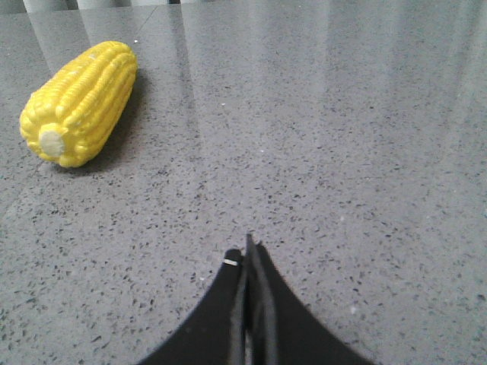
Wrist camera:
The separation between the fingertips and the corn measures 15.7 cm.
